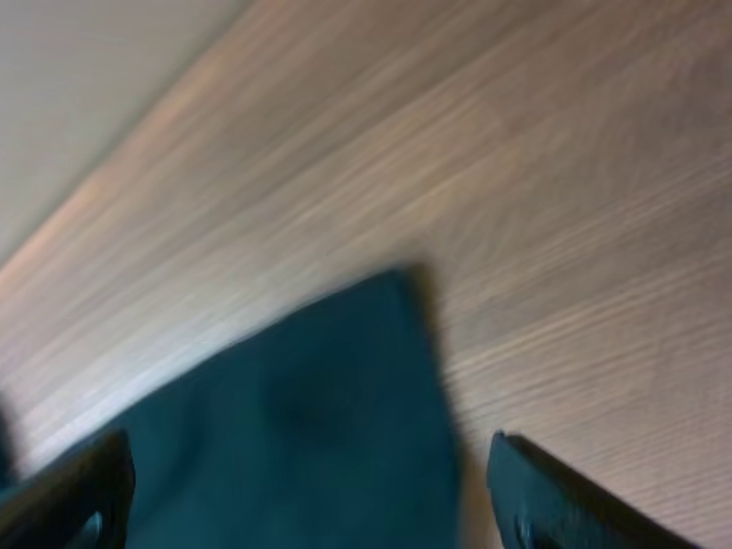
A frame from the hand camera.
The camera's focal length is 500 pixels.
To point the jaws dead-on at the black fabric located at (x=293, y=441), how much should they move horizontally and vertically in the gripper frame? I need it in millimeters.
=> Move 15 millimeters left and 106 millimeters down.
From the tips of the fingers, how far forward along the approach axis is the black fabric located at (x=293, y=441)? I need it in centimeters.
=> 11.6 centimeters from the fingertips.
